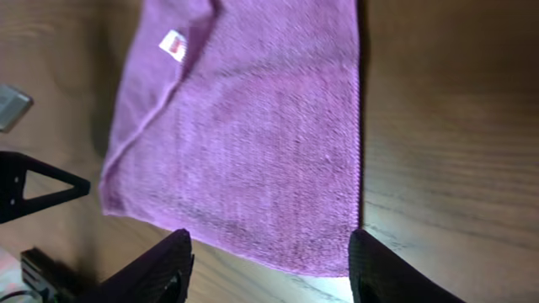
Say right or left: where are the gripper jaws relative to the cloth at <231, 167> in the photo? right
Is the end effector's horizontal position to the left of the small white tag? Yes or no? no
The cloth at <231, 167> remains still. In the picture, must the small white tag travel down or up to get to it? down
